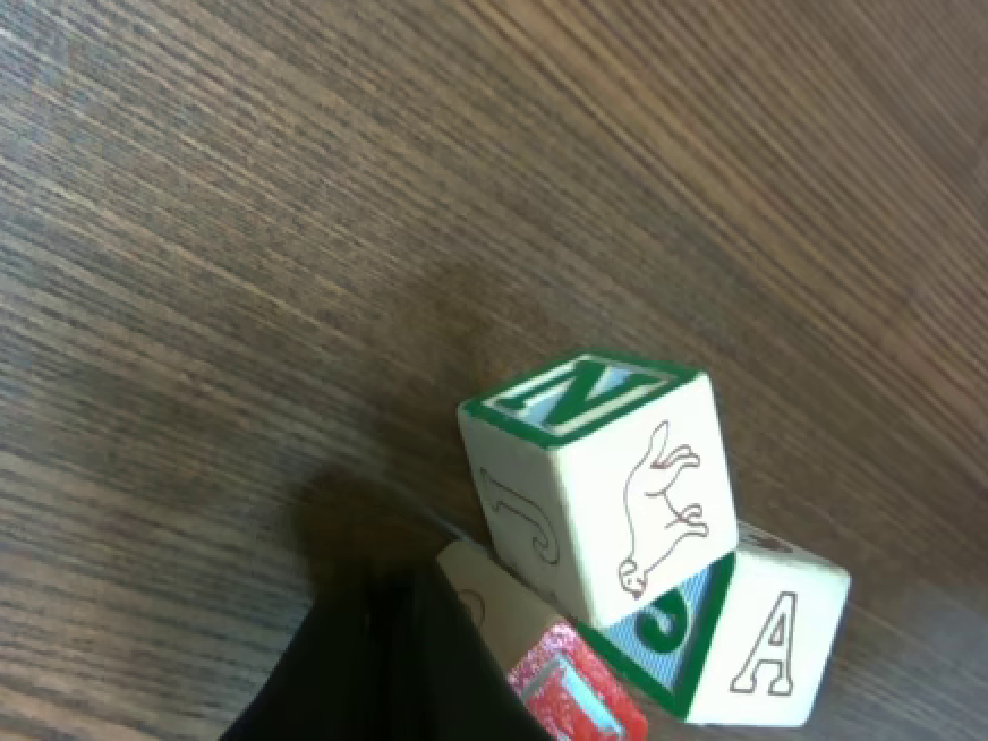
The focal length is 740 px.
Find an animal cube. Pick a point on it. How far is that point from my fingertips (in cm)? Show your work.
Where the fingertips would meet: at (387, 595), depth ≈ 9.5 cm
Animal cube: at (592, 438), depth ≈ 10.1 cm
Ahead = object depth - fingertip depth = 10.1 - 9.5 = 0.6 cm
Right of the fingertips ≈ 2.8 cm
Down from the fingertips ≈ -2.0 cm
Distance = sqrt(ahead^2 + right^2 + down^2) = sqrt(0.6^2 + 2.8^2 + (-2.0)^2) = 3.5 cm
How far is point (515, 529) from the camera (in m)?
0.12
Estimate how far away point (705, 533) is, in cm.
11.1
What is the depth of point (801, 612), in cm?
12.2
